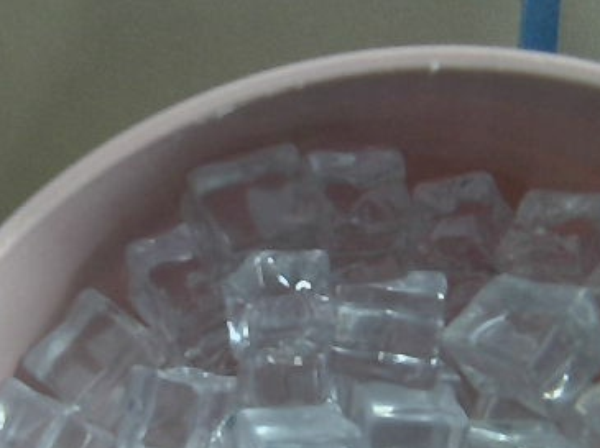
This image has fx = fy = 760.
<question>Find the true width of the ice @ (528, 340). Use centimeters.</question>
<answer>~2.9 centimeters</answer>
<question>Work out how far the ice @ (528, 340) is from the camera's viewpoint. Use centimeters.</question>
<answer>~15.7 centimeters</answer>
